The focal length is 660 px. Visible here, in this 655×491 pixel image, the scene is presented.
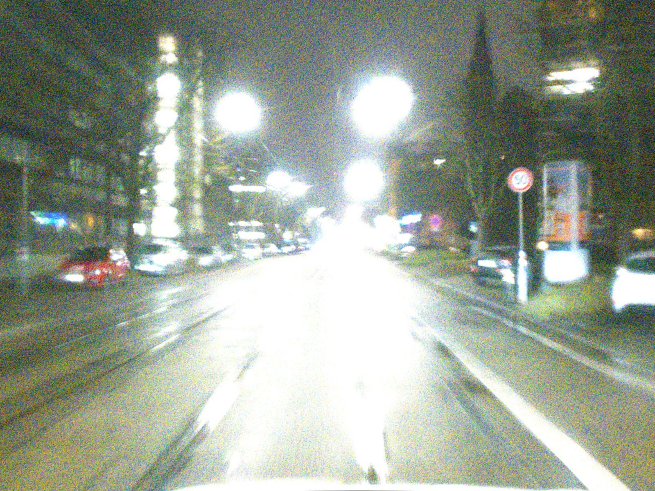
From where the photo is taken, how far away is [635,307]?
12567 mm

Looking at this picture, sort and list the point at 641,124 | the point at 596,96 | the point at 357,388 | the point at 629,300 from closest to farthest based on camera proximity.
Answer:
the point at 357,388
the point at 629,300
the point at 641,124
the point at 596,96

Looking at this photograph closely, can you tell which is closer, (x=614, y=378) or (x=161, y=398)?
(x=161, y=398)

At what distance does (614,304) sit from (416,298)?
20.4 ft

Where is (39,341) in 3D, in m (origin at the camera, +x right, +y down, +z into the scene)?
(-4.40, 1.40, 10.35)

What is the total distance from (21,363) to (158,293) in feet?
38.4

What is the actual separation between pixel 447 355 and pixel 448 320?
4412mm

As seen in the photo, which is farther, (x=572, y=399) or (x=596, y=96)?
(x=596, y=96)

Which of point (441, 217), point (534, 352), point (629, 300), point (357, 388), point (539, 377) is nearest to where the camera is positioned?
point (357, 388)

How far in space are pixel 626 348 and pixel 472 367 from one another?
10.1ft

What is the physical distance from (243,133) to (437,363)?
2071 inches

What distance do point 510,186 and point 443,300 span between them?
3.49m

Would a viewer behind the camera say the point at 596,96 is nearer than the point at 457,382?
No

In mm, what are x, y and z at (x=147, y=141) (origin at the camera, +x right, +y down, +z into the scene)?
(-7584, -4168, 28181)

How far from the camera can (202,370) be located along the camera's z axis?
25.5ft

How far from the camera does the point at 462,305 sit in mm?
17149

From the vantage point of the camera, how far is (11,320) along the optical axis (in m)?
13.7

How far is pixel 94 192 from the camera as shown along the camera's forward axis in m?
58.9

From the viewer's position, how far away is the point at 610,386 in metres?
7.26

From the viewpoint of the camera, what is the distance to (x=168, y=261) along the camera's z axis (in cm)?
3202

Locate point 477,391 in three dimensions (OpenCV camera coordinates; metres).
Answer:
(1.59, 1.47, 6.93)

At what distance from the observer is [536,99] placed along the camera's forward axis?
55.1 feet

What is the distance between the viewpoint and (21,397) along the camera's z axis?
6667 millimetres
